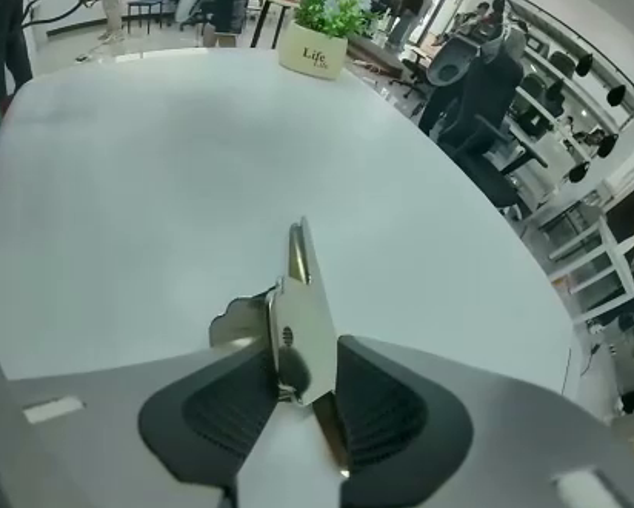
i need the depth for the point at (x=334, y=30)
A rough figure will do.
approximately 273 mm
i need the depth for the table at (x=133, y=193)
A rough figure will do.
approximately 156 mm
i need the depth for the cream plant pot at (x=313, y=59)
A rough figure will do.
approximately 320 mm
